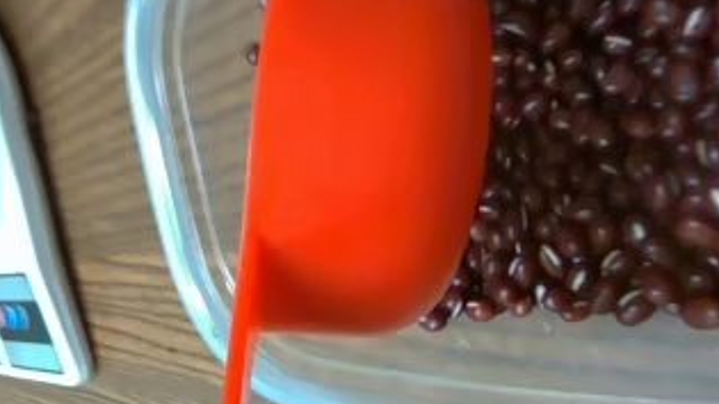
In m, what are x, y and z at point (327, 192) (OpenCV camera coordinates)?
(-0.004, -0.001, 0.084)

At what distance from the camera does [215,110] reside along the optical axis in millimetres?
179

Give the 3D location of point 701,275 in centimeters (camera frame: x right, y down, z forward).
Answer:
(6.0, 1.3, 14.2)

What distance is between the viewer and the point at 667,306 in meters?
0.14

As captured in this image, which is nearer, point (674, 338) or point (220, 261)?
point (674, 338)

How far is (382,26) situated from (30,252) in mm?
290

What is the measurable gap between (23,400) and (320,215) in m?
0.40

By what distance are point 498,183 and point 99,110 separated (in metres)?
0.20

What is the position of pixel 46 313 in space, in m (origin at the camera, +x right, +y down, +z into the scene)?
(-0.150, 0.054, 0.336)

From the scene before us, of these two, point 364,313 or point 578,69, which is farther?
point 578,69

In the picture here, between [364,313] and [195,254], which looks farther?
[195,254]

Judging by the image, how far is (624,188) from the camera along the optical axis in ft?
0.50

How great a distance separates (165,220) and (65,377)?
0.716ft

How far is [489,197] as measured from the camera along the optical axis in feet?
0.55

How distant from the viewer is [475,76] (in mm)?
96

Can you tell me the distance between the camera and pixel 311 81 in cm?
8.5

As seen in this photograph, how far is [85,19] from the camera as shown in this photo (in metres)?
0.30

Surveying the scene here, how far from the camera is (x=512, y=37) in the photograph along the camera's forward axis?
0.528ft

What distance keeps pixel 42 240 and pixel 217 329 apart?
0.659ft

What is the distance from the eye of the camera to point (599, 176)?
0.15 metres

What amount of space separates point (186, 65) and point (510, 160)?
0.08m

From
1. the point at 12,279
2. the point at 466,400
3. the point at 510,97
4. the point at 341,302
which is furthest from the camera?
the point at 12,279

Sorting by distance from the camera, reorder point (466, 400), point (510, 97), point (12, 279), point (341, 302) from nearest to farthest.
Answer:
1. point (341, 302)
2. point (466, 400)
3. point (510, 97)
4. point (12, 279)
